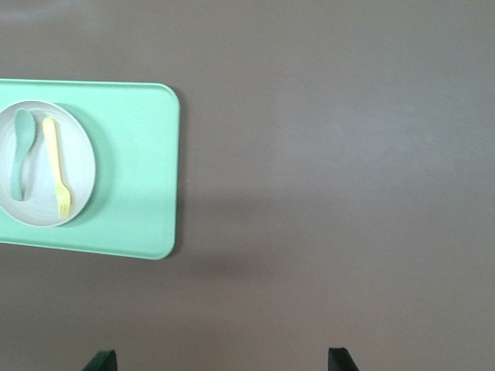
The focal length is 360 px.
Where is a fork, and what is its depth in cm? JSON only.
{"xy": [64, 197], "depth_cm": 56.9}
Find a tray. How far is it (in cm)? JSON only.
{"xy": [128, 120], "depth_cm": 54.4}
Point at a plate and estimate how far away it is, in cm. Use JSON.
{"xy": [37, 209], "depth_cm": 58.6}
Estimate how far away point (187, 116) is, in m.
0.531
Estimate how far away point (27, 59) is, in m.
0.557
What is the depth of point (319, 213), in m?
0.521
